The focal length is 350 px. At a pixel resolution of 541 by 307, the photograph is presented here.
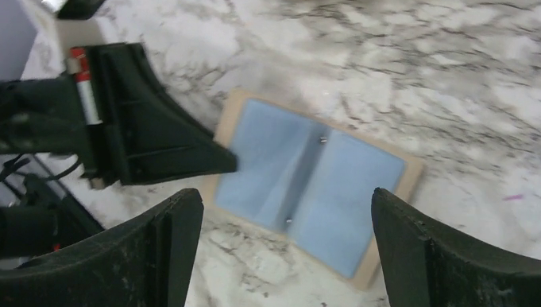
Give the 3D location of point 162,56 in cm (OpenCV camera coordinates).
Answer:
(-12.0, -10.9, 39.4)

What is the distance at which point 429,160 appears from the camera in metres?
0.232

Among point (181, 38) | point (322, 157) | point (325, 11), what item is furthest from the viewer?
point (181, 38)

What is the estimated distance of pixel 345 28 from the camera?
0.909 ft

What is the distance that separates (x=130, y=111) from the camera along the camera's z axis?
25.3 centimetres

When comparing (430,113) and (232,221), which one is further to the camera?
(232,221)

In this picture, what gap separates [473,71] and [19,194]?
0.577 m

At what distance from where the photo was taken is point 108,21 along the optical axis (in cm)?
45.9

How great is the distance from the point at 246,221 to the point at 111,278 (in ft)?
0.684

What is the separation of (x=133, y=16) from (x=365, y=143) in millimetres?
339

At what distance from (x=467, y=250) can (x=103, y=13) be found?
515 mm

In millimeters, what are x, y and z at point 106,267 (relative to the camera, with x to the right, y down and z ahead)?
(-36, 25, 79)

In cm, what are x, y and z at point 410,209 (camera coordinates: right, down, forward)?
(4.6, 1.8, 11.0)

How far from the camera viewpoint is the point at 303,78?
29.4 centimetres

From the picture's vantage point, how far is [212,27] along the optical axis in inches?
14.08

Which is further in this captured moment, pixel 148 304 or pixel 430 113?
pixel 430 113

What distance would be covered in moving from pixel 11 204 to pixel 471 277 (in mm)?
600

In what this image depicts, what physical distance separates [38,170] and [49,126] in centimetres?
31.0

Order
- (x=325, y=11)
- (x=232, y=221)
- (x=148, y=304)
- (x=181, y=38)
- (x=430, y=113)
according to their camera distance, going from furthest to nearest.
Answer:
(x=181, y=38), (x=232, y=221), (x=325, y=11), (x=430, y=113), (x=148, y=304)

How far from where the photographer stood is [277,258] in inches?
11.37

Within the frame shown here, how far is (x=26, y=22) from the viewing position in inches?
23.09

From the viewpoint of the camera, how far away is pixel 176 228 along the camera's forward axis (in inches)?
4.76
